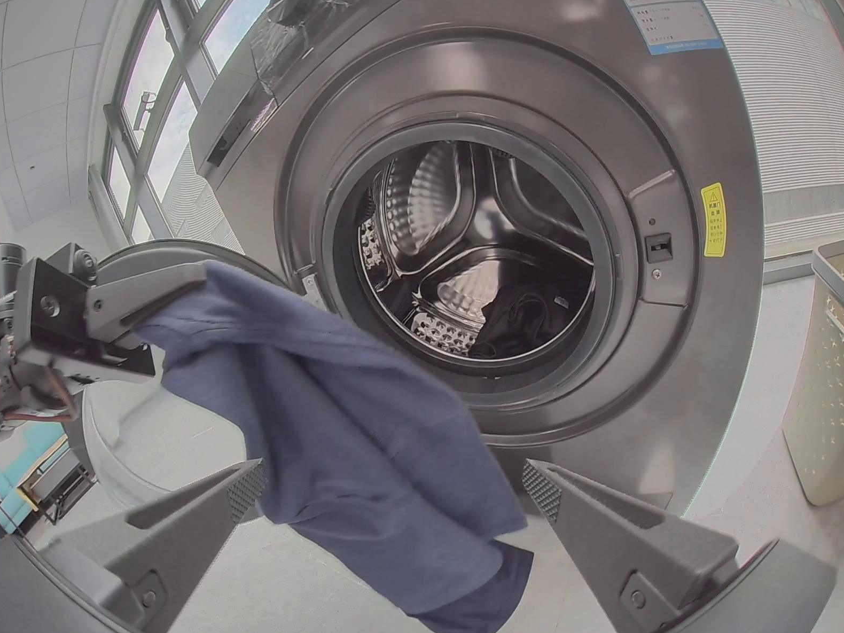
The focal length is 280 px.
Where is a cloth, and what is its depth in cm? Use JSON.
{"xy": [523, 316], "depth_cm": 34.7}
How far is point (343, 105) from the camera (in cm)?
21.7
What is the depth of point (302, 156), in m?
0.27
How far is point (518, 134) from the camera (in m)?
0.17
